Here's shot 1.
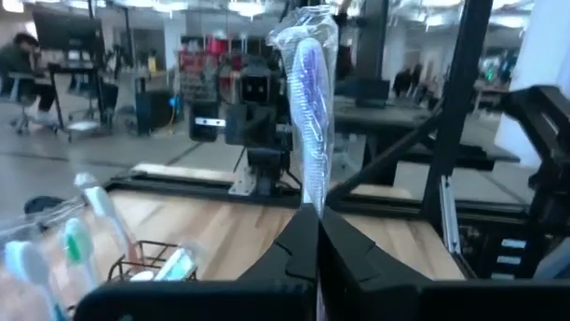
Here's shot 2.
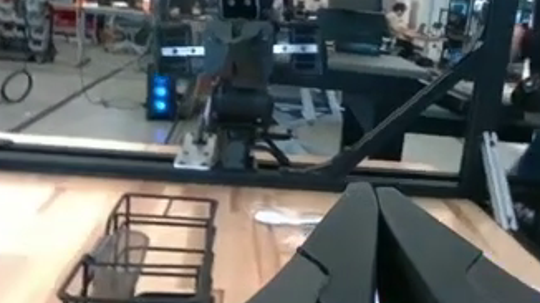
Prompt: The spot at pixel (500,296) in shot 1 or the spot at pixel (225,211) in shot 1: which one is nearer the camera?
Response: The spot at pixel (500,296) in shot 1.

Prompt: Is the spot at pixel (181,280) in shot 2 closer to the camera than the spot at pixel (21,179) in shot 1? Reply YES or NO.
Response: YES.

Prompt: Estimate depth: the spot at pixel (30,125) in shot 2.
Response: 307 centimeters.

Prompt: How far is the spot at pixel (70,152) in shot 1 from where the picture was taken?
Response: 328 centimeters.

